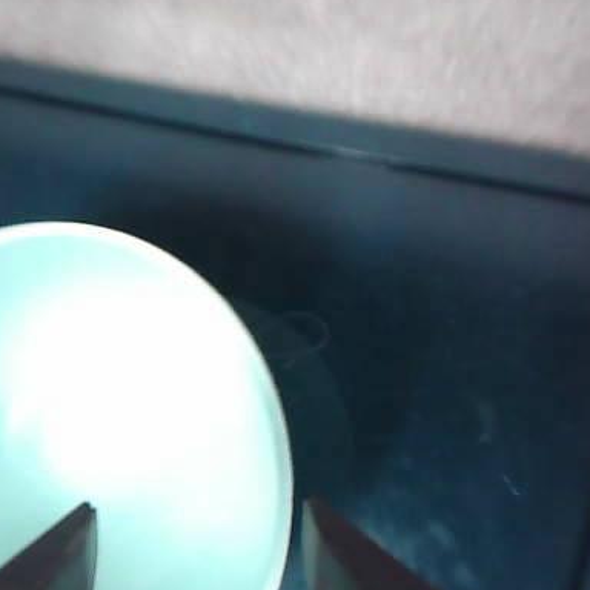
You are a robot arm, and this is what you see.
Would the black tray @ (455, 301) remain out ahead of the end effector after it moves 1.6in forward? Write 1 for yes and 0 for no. 1
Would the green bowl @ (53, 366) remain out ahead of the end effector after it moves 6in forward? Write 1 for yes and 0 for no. 0
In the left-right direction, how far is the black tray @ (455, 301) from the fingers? right: 6.9cm
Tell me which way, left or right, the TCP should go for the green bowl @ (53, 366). left
